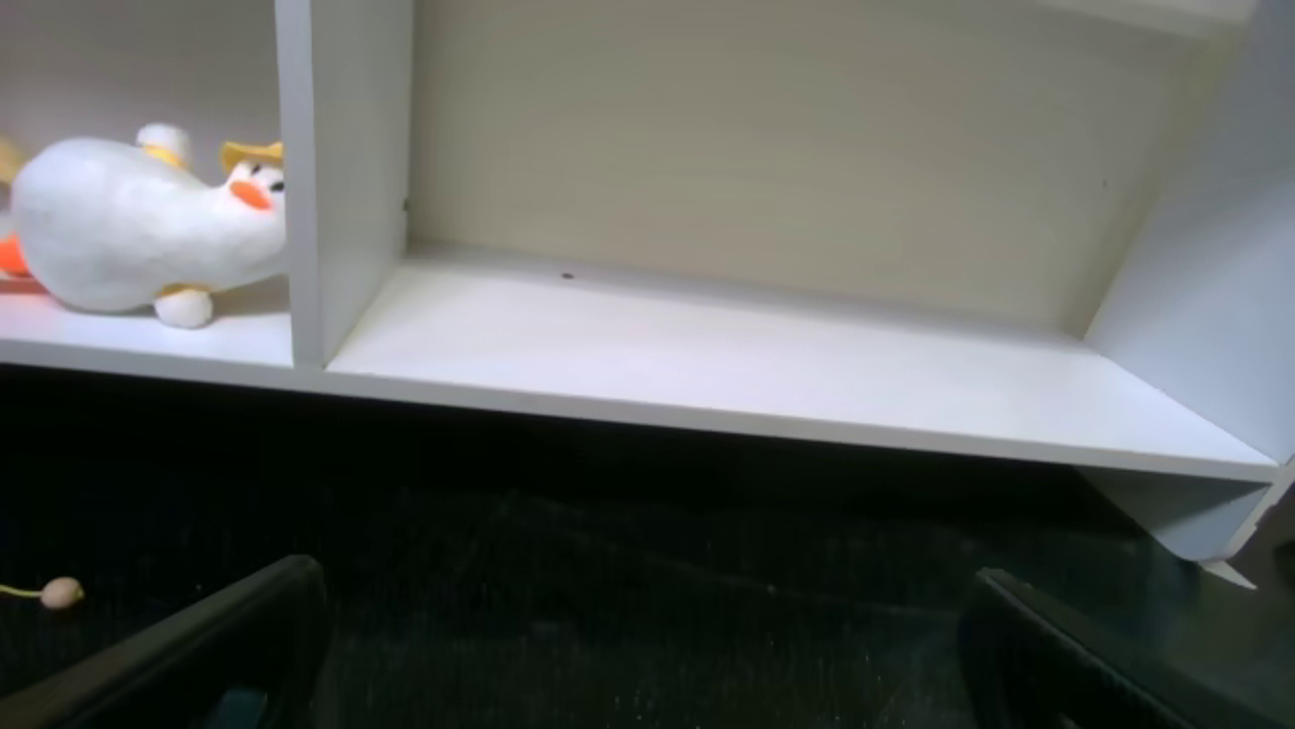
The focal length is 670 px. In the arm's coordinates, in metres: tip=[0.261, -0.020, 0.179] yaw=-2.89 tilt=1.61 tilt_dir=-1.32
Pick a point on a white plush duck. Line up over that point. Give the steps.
White plush duck: at (140, 223)
Spot straight below the gripper: below the image
Offset right in the image ≈ -0.214 m
Offset up in the image ≈ 0.196 m
Image right, in the arm's axes = (cos(yaw), sin(yaw)) = (cos(-2.89), sin(-2.89)) = (-0.969, -0.249)
Image up, in the arm's axes = (-sin(yaw), cos(yaw)) = (0.249, -0.969)
Move = offset right · image right + offset up · image up = -0.214 · (-0.969, -0.249) + 0.196 · (0.249, -0.969) = (0.256, -0.137) m
Target = tip + move = (0.261, -0.020) + (0.256, -0.137) = (0.517, -0.157) m
Distance to move = √(0.256² + (-0.137)²) = 0.290 m
Lined up already (within 0.02 m)? 0.290 ≥ 0.02, so no
